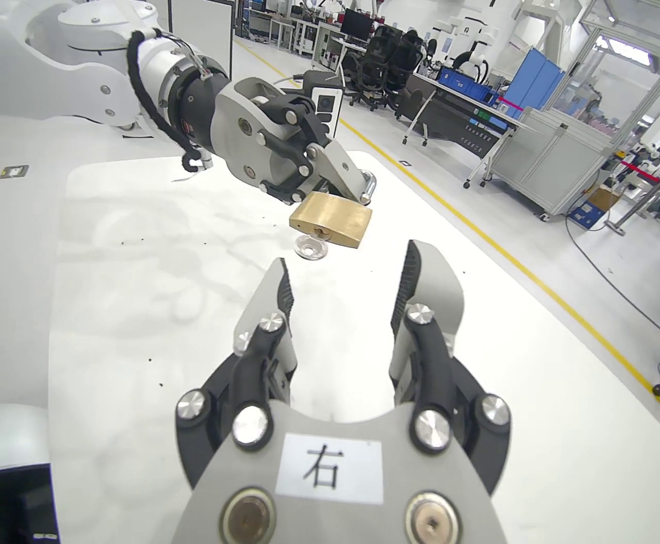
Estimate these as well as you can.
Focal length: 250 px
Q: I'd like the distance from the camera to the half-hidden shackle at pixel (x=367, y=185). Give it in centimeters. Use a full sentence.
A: The depth of the half-hidden shackle at pixel (x=367, y=185) is 19.2 centimeters.
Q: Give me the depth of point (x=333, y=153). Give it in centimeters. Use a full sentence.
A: The camera is separated from point (x=333, y=153) by 16.9 centimeters.
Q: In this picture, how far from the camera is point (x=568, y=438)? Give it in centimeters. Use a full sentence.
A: Relative to the camera, point (x=568, y=438) sits at a depth of 25.0 centimeters.
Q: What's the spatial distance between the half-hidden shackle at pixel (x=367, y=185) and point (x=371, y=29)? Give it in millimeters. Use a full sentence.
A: distance from the half-hidden shackle at pixel (x=367, y=185) to point (x=371, y=29) is roughly 5625 millimeters
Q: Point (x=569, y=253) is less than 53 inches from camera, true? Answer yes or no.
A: No
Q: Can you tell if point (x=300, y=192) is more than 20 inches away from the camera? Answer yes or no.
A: No
